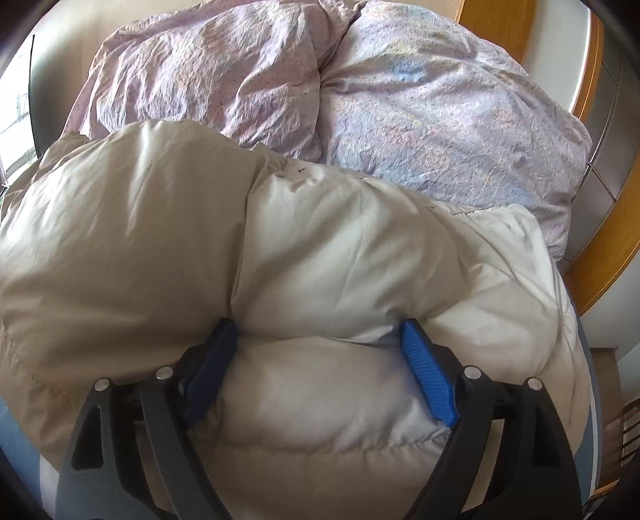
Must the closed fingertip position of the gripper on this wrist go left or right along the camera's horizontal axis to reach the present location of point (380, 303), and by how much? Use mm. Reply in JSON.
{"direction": "right", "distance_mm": 26}

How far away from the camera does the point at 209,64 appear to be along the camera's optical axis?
0.798 feet

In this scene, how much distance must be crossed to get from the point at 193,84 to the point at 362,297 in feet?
1.203

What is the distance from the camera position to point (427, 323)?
12.2 cm

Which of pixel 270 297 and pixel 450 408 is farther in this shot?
pixel 270 297

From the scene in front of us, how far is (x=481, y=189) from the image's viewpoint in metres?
0.294

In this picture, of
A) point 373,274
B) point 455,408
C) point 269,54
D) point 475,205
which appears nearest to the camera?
point 455,408

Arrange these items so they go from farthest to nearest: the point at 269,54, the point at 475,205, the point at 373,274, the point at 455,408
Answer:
the point at 475,205
the point at 269,54
the point at 373,274
the point at 455,408

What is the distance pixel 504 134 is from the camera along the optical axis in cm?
24.7

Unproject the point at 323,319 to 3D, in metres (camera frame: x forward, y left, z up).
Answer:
(0.106, -0.002, -0.026)

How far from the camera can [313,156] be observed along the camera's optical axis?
33.2 cm

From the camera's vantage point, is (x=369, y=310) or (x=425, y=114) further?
(x=425, y=114)

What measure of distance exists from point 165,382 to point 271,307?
0.057m

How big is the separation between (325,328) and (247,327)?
0.117ft

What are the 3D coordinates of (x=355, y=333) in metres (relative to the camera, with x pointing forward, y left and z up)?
(0.110, -0.016, -0.034)

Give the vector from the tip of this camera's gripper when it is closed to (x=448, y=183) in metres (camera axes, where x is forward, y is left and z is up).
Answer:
(0.173, -0.181, 0.146)

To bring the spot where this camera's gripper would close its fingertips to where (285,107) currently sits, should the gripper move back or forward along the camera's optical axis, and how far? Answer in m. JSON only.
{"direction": "forward", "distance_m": 0.155}

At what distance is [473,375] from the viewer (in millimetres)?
67

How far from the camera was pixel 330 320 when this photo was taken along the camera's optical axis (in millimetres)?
107

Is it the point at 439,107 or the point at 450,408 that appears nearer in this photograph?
the point at 450,408

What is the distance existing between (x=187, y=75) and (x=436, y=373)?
42.8cm

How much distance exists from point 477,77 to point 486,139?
0.322 ft

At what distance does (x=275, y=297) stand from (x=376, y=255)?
0.155 feet

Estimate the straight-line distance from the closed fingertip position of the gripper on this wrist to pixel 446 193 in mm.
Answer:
288

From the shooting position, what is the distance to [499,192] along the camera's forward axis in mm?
288

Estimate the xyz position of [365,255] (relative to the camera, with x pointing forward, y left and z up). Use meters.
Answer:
(0.104, -0.019, 0.002)

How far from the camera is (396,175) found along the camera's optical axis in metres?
0.318
